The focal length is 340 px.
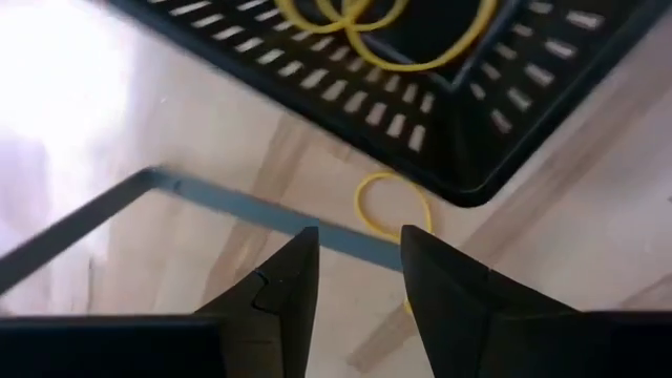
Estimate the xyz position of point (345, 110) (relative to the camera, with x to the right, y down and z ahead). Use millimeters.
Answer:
(3, -21, 95)

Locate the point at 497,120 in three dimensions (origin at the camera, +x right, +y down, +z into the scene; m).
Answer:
(0.044, -0.018, 0.092)

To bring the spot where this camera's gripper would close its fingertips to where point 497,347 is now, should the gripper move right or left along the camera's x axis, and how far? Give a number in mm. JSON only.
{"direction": "right", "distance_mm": 17}

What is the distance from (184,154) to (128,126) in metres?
0.034

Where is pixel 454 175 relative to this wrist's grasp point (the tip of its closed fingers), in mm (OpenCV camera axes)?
(21, -21, -18)

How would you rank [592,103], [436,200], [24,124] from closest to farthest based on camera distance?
[592,103] → [436,200] → [24,124]

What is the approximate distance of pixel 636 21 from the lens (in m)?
0.066

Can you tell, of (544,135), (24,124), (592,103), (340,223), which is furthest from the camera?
(24,124)

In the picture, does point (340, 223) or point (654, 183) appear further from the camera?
point (340, 223)

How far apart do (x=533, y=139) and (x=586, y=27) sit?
0.027 metres

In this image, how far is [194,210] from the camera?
0.648 feet

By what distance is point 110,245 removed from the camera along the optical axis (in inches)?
9.62

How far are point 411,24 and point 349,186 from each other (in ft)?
0.239

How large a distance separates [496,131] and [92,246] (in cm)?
28.1

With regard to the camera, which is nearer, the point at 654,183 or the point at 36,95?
the point at 654,183

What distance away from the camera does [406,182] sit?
0.152 meters

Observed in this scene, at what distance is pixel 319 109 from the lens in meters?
0.091

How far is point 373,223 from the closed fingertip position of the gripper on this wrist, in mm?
58

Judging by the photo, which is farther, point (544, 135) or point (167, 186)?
point (167, 186)

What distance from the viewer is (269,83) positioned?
9.2 centimetres

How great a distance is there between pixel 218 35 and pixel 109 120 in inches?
4.89

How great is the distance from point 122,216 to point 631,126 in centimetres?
26.7

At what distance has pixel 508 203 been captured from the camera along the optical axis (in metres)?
0.144

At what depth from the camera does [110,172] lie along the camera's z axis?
0.670ft

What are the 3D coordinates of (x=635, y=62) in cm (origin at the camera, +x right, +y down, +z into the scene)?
(9.8, -4.0, 11.0)

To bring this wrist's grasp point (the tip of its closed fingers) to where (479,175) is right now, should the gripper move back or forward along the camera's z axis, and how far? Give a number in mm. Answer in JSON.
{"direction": "back", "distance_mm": 21}

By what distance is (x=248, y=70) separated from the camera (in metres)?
0.091
